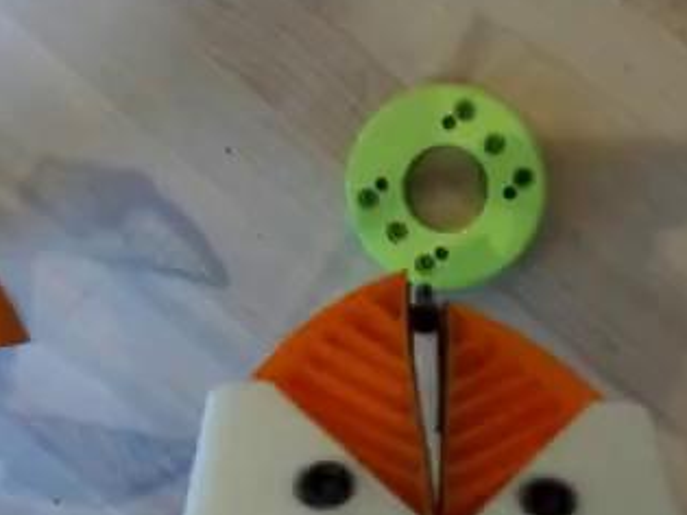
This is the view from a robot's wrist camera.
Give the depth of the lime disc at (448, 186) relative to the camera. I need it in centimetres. approx. 36.3 centimeters
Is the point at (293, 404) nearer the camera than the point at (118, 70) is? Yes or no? yes
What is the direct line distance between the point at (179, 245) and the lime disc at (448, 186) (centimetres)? approx. 13.2 centimeters
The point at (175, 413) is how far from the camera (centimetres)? approx. 40.4 centimeters
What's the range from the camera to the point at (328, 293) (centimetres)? approx. 38.4 centimeters
